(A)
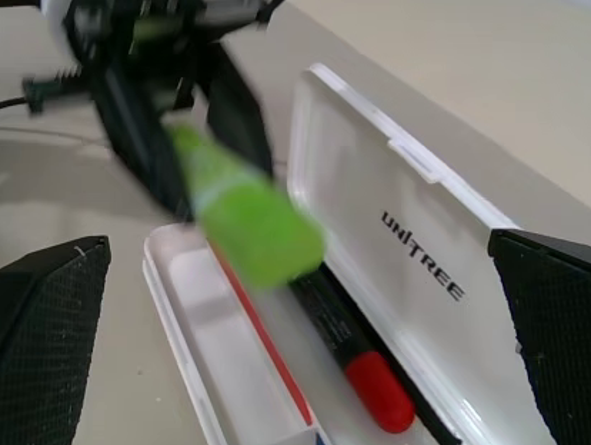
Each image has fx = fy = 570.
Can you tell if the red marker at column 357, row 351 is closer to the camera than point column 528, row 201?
Yes.

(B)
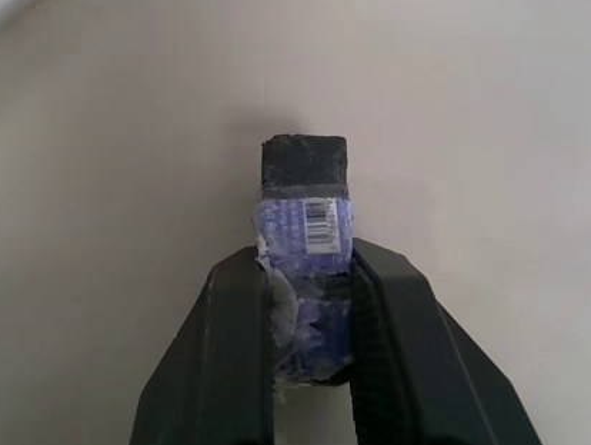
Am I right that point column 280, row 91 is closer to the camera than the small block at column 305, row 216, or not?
No.

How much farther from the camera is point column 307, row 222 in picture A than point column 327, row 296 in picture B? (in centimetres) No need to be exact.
9

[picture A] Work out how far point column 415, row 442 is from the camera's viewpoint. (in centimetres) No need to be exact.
23

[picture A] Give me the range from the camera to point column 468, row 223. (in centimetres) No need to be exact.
20

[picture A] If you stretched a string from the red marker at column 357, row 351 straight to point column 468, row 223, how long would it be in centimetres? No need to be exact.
8

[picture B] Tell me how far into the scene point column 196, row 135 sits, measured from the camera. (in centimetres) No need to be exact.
11

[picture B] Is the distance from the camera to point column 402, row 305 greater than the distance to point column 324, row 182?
No.

